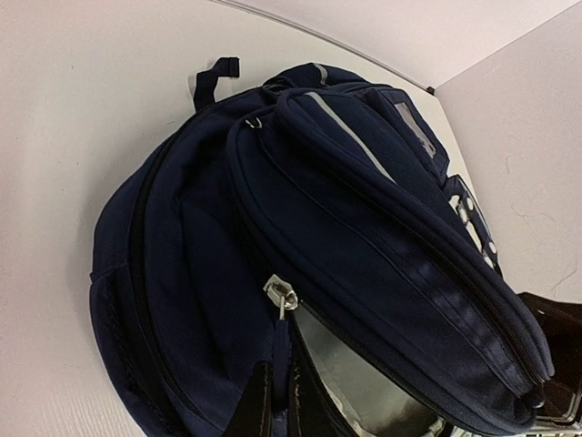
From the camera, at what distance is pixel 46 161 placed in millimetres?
205

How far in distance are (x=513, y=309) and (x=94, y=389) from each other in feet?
0.872

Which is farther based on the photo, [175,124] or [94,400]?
[175,124]

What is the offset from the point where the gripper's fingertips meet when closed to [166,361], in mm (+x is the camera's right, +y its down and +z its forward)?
(-59, 23, 43)

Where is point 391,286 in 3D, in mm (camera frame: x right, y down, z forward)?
(44, 30, 119)

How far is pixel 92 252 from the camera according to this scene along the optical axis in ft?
0.687

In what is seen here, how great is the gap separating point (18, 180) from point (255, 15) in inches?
16.49

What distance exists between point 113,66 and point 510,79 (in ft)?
2.991

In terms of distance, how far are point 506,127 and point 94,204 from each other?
911 millimetres

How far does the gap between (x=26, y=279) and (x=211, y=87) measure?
0.268 metres

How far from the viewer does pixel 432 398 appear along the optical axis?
0.103 meters

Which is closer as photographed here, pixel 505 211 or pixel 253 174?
pixel 253 174

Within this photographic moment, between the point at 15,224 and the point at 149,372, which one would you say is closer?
the point at 149,372

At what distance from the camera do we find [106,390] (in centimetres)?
18.1

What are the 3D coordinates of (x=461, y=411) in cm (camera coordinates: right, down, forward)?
(7.8, 8.7, 10.1)

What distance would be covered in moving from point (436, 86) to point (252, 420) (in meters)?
1.001

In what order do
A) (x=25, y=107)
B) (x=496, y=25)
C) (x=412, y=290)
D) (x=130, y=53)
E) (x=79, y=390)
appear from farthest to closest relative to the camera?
(x=496, y=25), (x=130, y=53), (x=25, y=107), (x=79, y=390), (x=412, y=290)

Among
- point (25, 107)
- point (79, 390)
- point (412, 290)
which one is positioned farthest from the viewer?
point (25, 107)

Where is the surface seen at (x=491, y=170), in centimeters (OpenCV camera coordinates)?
(57.1, -11.6, 71.4)

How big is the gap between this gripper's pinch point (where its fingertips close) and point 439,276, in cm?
7.5

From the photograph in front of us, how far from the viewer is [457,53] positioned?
66.5cm

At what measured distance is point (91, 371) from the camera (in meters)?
0.179

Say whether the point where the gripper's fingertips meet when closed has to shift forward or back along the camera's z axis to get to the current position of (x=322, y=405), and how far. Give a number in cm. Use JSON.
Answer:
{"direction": "back", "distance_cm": 2.8}

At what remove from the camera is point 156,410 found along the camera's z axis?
0.145 m

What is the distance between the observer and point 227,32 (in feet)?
1.234

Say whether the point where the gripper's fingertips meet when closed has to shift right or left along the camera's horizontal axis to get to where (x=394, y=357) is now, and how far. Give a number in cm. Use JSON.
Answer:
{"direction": "right", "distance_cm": 4.4}

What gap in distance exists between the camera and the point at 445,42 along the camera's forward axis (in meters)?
0.624
